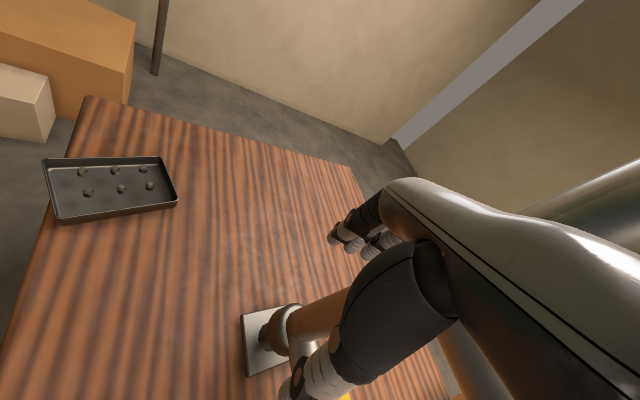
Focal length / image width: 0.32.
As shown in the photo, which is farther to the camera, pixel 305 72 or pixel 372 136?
pixel 372 136

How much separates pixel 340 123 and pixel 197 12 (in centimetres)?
204.0

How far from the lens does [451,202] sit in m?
0.10

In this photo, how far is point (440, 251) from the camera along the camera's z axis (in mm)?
92

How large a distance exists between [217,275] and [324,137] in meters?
2.65

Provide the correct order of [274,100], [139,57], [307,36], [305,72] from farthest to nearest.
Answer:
1. [274,100]
2. [305,72]
3. [307,36]
4. [139,57]

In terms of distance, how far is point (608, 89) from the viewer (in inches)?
105.79

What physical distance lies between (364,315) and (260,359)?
497 millimetres

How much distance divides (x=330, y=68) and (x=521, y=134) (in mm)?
2940

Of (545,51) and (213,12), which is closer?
(213,12)

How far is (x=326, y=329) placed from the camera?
1.131ft

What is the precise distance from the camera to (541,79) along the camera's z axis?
3156 millimetres

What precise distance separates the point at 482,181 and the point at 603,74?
172.0cm

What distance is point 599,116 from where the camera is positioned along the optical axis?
2720 millimetres

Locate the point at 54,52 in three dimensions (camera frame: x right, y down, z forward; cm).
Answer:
(-120.0, -66.7, 101.7)

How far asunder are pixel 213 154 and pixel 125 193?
0.27 m

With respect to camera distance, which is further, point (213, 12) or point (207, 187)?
point (213, 12)

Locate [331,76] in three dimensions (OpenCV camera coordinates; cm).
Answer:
(13.7, -146.7, 267.1)

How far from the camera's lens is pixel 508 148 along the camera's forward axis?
11.039 ft

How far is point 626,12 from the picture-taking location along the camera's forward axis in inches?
103.93

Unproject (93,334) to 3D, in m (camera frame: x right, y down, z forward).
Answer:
(-0.380, 0.226, 0.378)

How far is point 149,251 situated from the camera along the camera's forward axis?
0.49 metres

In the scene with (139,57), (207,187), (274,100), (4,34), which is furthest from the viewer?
(274,100)
